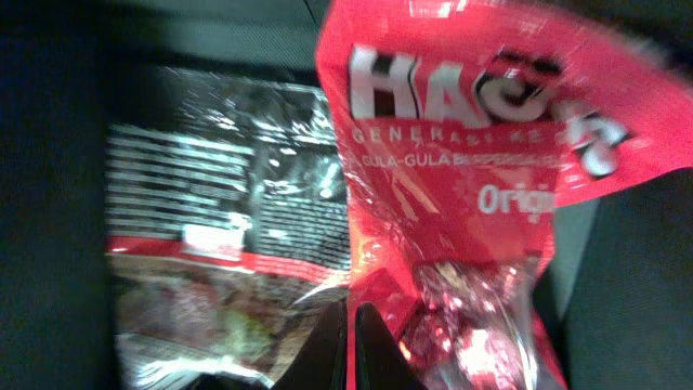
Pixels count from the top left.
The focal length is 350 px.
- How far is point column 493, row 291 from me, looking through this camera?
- 0.100m
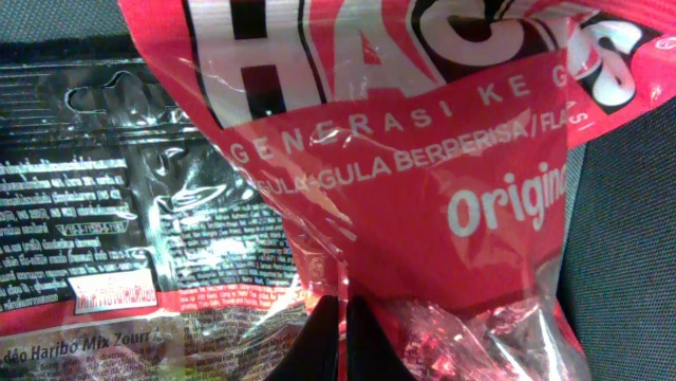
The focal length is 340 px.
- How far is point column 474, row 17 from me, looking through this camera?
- 0.092m
